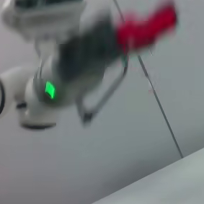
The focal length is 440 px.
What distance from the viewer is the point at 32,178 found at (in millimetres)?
962

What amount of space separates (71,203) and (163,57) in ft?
1.25

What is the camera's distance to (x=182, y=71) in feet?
3.05

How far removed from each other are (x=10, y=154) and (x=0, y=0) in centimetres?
31.4

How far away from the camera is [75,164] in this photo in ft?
3.15

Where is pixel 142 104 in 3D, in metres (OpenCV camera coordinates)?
(0.087, 0.006, 0.942)

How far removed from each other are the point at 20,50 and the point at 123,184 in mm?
359

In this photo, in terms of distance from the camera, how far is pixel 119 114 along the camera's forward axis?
945mm

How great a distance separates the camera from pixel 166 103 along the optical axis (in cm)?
94.1

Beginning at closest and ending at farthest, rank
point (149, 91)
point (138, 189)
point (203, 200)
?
1. point (203, 200)
2. point (138, 189)
3. point (149, 91)

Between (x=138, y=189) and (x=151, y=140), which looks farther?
(x=151, y=140)

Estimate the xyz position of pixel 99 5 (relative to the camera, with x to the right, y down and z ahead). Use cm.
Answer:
(-0.5, -19.5, 90.8)

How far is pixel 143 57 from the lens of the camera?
926 mm

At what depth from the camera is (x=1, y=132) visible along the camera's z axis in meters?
0.95

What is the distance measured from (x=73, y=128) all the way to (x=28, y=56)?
0.566 feet

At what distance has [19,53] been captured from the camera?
0.92m

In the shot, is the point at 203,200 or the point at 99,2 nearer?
the point at 203,200

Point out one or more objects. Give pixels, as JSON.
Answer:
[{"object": "red block", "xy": [148, 24]}]
